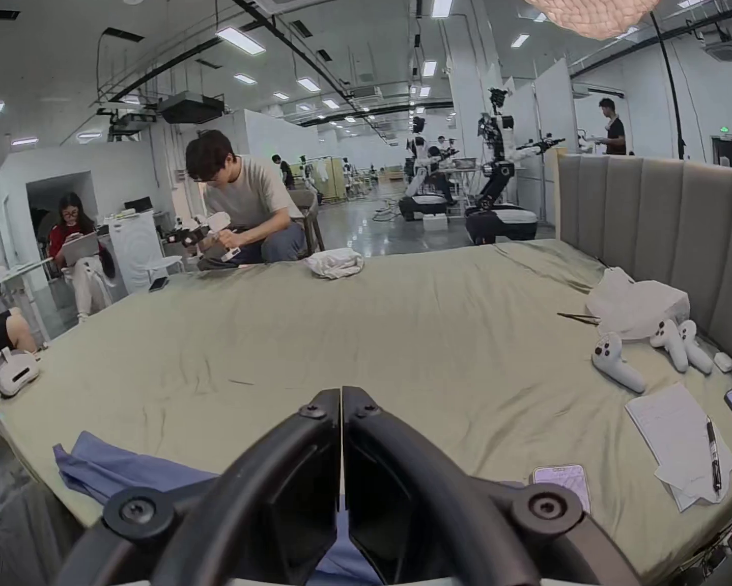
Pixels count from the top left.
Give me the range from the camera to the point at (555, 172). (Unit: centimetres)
The camera is 95.8 centimetres from the point at (555, 172).
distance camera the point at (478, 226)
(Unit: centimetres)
Estimated at 250.1 centimetres.
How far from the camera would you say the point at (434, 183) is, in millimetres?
It's roughly 4178 millimetres from the lens.
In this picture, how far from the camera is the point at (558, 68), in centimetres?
It's about 173.4 centimetres away.
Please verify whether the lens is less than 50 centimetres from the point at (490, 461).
Yes.
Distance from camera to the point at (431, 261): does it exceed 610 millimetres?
Yes.
